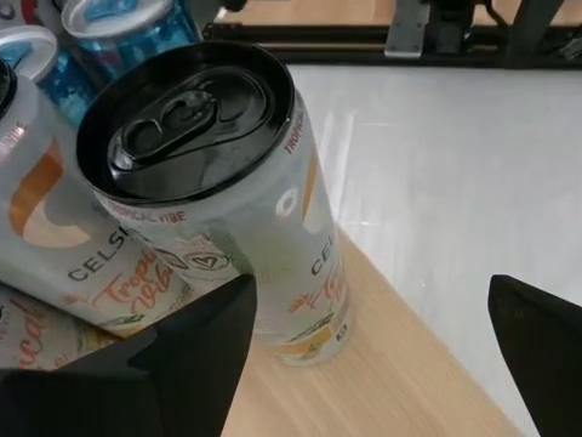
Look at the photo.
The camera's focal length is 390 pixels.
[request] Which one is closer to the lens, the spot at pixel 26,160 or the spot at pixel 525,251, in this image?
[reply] I'd say the spot at pixel 26,160.
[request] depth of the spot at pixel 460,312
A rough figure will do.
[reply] 35 centimetres, roughly.
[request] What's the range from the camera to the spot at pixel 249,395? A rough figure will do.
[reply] Around 21 centimetres.
